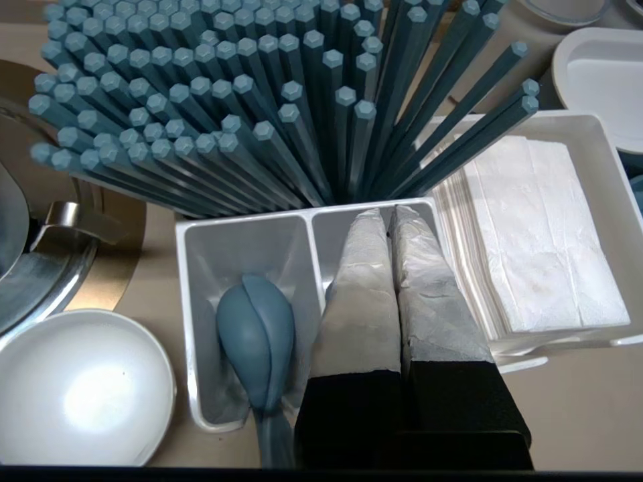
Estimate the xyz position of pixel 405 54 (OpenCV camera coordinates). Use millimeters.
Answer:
(33, -72, 168)

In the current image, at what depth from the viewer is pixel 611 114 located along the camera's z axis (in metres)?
0.340

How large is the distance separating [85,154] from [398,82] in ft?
0.391

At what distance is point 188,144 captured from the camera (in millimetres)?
151

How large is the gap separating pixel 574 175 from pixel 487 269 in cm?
11.3

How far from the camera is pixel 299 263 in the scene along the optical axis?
25.4 centimetres

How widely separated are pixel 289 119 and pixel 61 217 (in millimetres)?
169

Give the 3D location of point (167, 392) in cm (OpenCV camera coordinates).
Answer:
(-9.7, 9.6, 28.2)

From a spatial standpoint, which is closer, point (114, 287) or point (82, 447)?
point (82, 447)

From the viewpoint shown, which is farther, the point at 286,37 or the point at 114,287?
the point at 114,287

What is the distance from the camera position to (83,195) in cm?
36.8

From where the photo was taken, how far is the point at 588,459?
359mm

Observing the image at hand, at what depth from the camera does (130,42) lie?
154 millimetres

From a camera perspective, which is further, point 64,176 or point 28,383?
point 64,176

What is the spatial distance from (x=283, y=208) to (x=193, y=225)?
0.152ft

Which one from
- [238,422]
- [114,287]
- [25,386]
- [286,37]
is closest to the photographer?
[286,37]

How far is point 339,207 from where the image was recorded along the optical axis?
0.785 ft

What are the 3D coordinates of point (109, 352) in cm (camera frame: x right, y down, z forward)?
(-14.3, 7.6, 30.4)

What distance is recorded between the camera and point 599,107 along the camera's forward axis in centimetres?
34.0

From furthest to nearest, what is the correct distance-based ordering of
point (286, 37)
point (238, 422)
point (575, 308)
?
point (575, 308)
point (238, 422)
point (286, 37)

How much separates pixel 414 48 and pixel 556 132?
182mm

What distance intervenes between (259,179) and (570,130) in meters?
0.233

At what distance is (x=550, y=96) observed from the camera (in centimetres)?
32.8
